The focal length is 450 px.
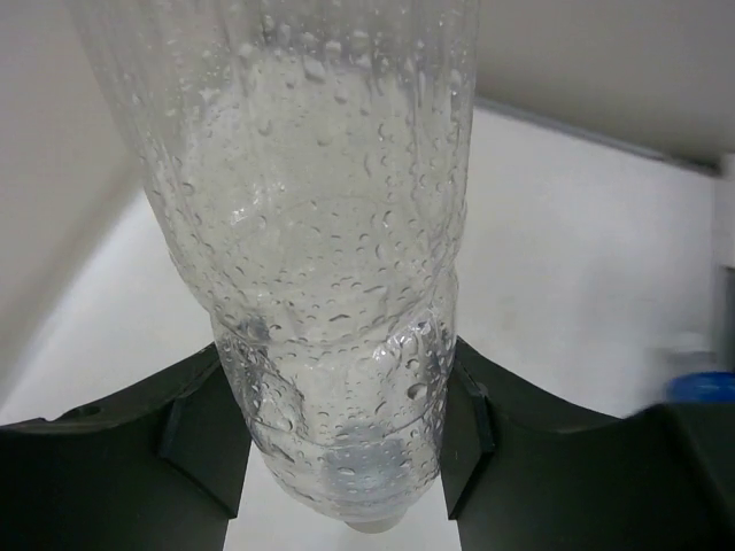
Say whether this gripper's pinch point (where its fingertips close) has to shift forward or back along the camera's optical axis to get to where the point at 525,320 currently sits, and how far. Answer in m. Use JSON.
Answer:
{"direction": "forward", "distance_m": 0.359}

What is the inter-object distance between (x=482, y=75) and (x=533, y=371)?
1.491ft

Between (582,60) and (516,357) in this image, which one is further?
(582,60)

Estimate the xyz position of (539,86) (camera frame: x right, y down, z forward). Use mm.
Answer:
(250, -289, 659)

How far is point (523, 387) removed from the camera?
9.0cm

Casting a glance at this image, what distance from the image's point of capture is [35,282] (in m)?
0.47

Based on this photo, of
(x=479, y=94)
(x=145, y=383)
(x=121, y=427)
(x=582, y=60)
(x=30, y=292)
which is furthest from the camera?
(x=479, y=94)

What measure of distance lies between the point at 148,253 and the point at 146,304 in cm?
6.7

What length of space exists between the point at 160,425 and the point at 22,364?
20.90 inches

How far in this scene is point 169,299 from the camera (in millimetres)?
507

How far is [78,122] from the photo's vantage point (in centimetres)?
44.8

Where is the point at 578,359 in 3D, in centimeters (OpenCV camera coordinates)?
(22.9, 8.6, 49.2)

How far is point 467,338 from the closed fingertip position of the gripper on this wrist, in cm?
37.0

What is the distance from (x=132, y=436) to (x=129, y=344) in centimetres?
48.3

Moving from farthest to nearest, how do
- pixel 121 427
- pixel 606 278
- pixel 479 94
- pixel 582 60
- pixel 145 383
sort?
pixel 479 94 > pixel 582 60 > pixel 606 278 > pixel 145 383 > pixel 121 427

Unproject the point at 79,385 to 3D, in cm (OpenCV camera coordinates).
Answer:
(-30.3, 10.8, 46.3)

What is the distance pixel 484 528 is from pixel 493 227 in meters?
0.51

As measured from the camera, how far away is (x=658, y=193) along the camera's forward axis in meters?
0.59

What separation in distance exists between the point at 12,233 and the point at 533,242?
0.56 m

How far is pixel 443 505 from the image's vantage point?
0.43 m

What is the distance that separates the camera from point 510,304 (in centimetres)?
51.6

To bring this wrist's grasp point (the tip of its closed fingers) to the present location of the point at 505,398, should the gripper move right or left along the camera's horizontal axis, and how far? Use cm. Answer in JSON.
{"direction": "right", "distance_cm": 3.1}

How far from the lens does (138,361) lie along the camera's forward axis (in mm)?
476

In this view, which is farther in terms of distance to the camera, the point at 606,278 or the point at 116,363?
the point at 606,278

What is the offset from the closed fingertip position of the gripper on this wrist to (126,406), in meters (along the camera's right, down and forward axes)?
(-0.036, 0.005, -0.073)

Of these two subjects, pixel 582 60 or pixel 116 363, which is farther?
pixel 582 60

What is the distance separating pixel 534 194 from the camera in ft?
1.91
